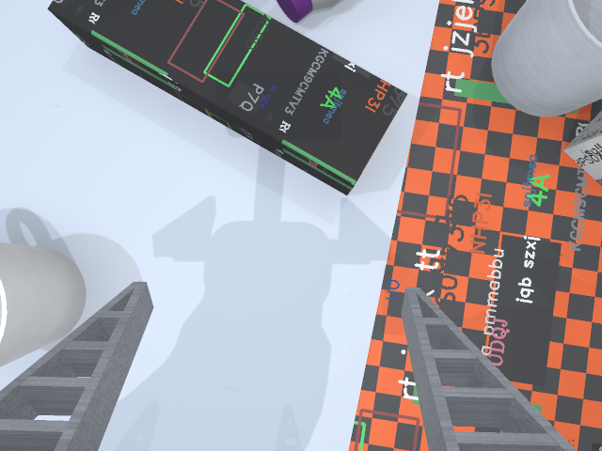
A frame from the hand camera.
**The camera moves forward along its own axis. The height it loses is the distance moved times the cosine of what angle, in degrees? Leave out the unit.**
4

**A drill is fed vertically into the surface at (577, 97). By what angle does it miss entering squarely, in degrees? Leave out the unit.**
88

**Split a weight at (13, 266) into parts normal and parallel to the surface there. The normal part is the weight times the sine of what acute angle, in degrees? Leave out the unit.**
3

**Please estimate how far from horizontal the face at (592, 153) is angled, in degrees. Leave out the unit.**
90

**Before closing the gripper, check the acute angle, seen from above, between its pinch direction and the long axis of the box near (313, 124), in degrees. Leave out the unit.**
29

